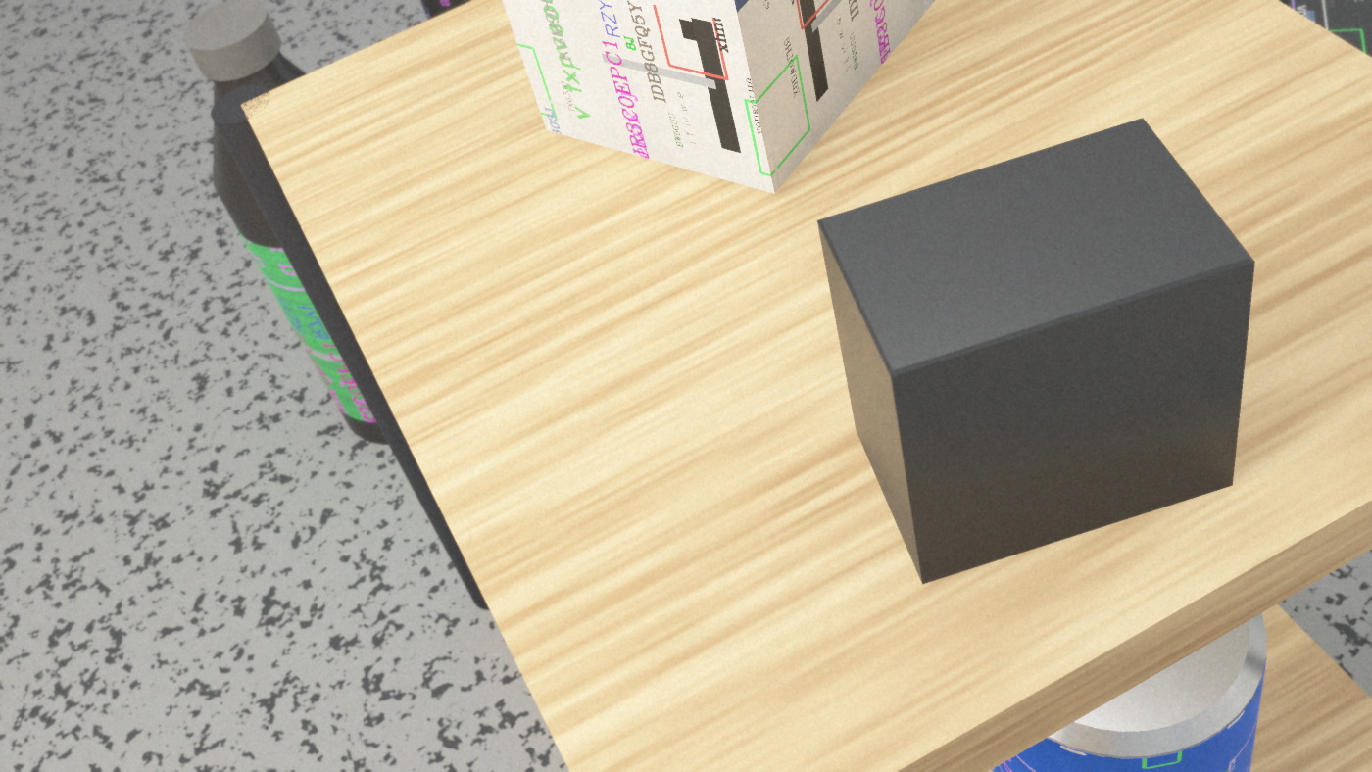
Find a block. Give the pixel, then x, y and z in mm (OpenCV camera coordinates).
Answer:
(1041, 346), at (53, -6, 222)

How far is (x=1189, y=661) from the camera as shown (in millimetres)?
343

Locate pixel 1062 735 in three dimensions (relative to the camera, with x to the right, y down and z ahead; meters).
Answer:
(0.085, 0.079, 0.340)

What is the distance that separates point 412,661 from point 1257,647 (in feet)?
1.05

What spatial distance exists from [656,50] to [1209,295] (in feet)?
0.47

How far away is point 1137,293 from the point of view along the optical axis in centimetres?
22.0

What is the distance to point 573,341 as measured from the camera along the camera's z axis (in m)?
0.32

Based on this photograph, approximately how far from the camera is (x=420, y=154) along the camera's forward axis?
37.3cm

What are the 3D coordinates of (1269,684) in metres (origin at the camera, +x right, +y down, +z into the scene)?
(0.181, 0.093, 0.467)

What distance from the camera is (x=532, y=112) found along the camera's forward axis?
375mm

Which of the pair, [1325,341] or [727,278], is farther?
[727,278]

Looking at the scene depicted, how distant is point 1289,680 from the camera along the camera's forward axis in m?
0.47

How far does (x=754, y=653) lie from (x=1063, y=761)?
0.12m

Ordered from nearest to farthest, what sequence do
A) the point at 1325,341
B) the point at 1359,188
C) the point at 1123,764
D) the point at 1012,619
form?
the point at 1012,619
the point at 1325,341
the point at 1359,188
the point at 1123,764

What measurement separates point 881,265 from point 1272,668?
0.30m

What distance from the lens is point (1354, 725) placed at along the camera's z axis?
0.45m

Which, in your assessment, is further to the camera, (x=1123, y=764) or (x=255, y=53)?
(x=255, y=53)

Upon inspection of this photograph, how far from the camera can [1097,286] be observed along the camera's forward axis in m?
0.22
